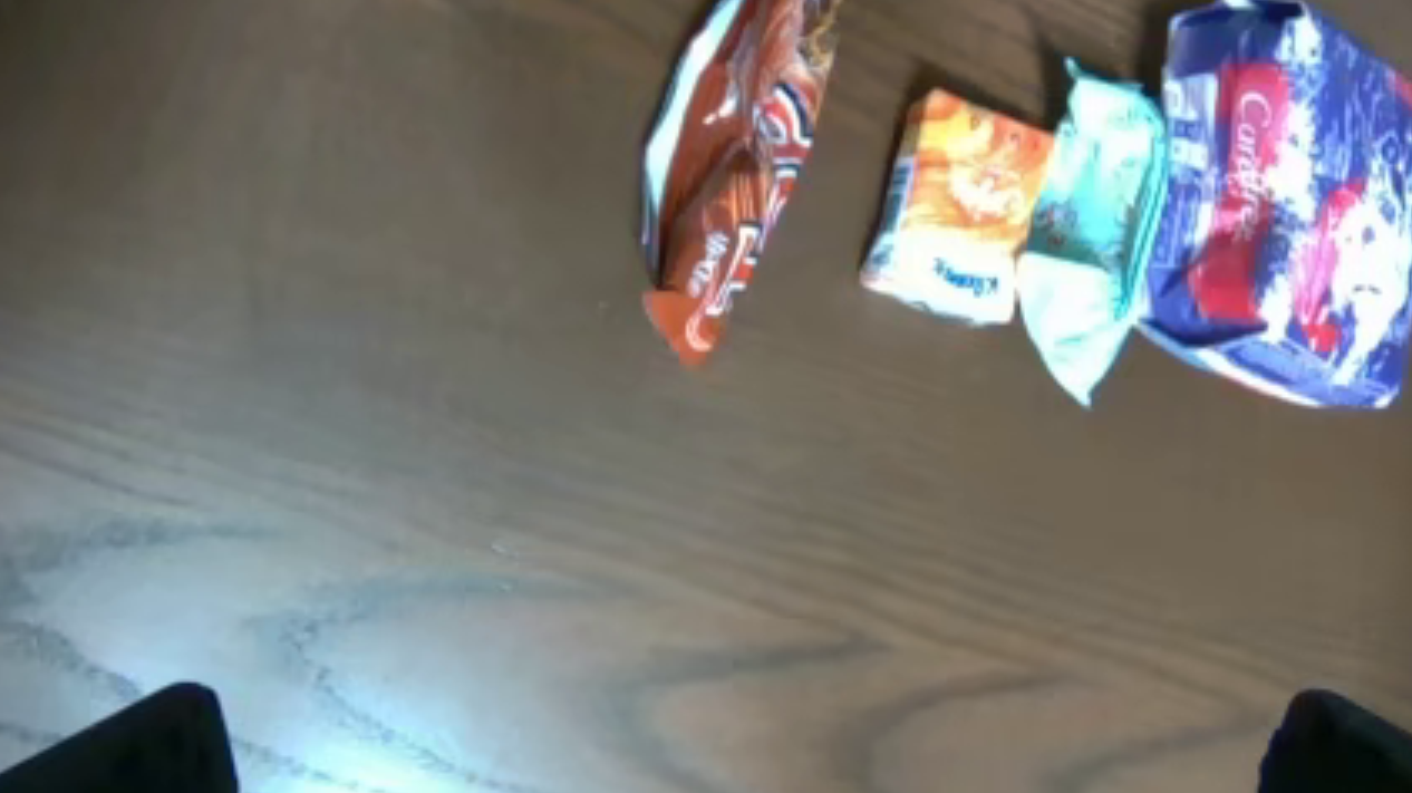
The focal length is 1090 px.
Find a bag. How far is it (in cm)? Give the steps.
Location: (741, 132)
Edges: (665, 89), (811, 147)
Apparent size = √((811 - 665)² + (147 - 89)²) = 157 px
True size ≈ 5.5 cm
Depth = focal length × true size / apparent size = 1090 × 5.5 / 157 = 38.2 cm
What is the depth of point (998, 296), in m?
0.390
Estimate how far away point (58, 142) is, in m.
0.334
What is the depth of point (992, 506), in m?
0.430
